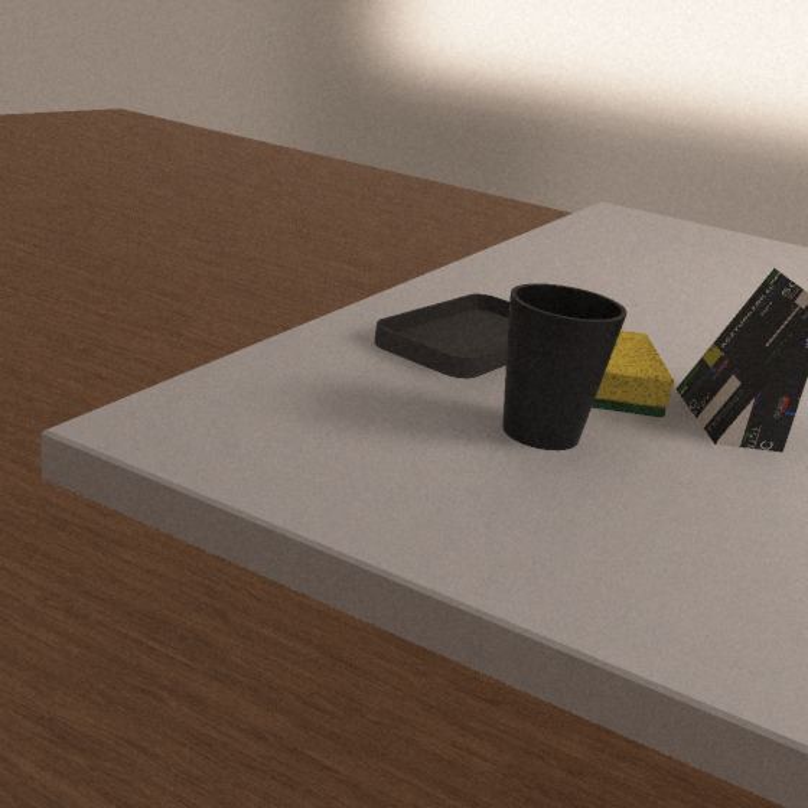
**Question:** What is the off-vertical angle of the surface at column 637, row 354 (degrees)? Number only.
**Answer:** 90

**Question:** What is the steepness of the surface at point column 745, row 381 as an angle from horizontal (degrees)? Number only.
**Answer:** 65

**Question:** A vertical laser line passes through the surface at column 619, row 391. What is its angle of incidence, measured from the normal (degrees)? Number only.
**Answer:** 89

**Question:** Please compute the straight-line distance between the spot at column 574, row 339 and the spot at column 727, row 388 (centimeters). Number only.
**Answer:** 15.2

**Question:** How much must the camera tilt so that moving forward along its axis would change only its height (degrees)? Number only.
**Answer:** 67

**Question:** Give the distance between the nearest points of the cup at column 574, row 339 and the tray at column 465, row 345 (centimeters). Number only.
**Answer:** 5.8

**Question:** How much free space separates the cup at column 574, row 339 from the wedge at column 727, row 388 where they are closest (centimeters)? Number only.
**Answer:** 8.9

